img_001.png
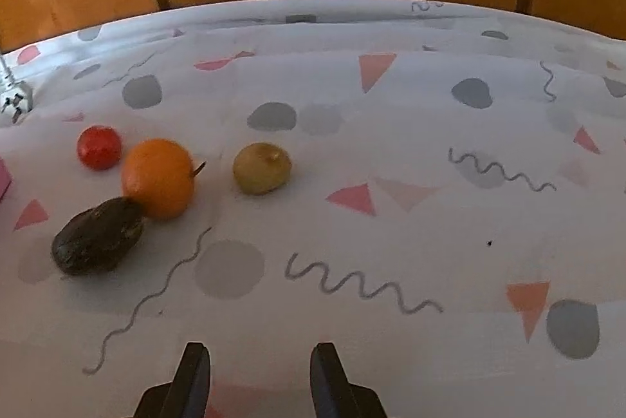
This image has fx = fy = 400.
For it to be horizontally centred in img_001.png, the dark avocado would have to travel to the right.
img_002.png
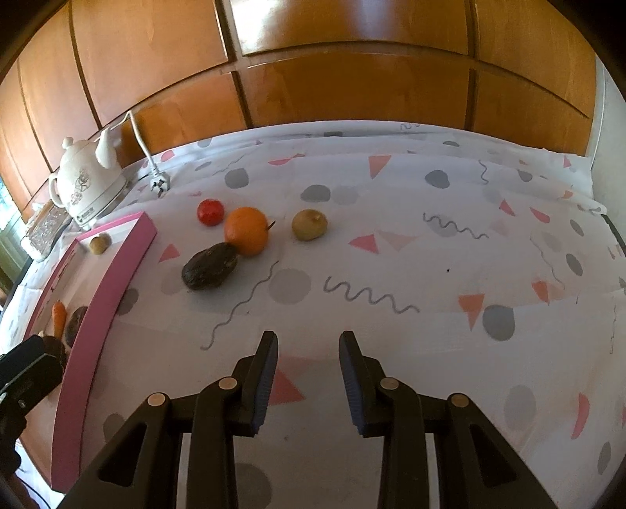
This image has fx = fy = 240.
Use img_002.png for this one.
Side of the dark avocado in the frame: left.
